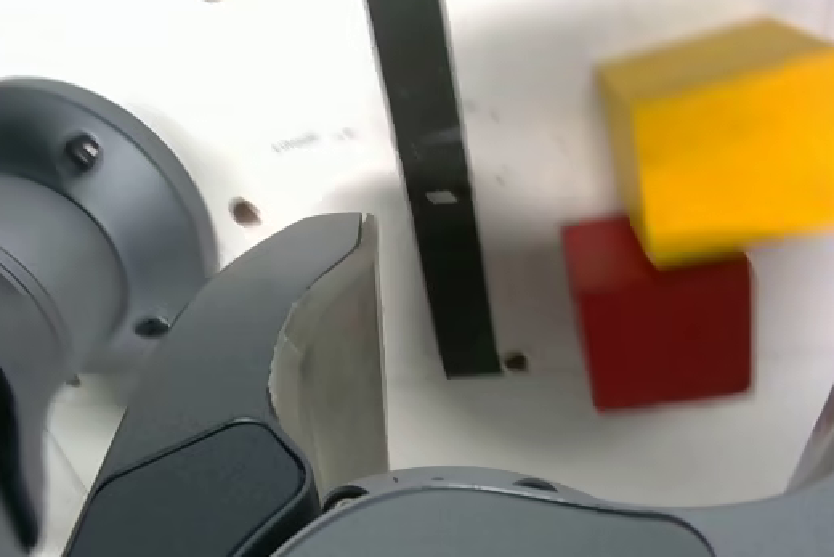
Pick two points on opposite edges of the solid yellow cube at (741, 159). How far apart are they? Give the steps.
Actual size ~ 5.1 cm
Endpoints: (712, 35), (761, 240)
Size in pixels = sqrt((761 - 712)**2 + (240 - 35)**2) = 211 px
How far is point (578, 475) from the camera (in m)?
0.238
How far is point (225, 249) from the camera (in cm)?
20.8
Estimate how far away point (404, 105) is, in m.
0.176
